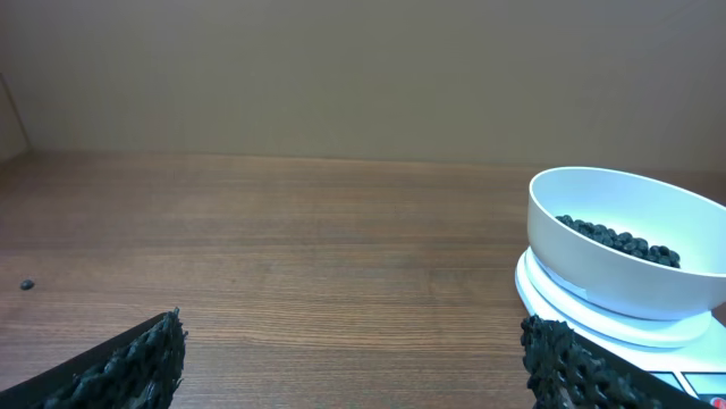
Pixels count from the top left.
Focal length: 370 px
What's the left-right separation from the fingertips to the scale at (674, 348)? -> 23 centimeters to the right
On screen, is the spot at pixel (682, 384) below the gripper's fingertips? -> yes
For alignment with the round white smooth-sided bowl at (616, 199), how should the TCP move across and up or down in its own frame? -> 25 centimeters to the right, 8 centimeters down
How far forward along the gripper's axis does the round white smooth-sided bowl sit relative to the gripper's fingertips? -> 26 centimeters
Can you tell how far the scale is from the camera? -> 27 centimeters
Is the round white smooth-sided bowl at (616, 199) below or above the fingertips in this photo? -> above
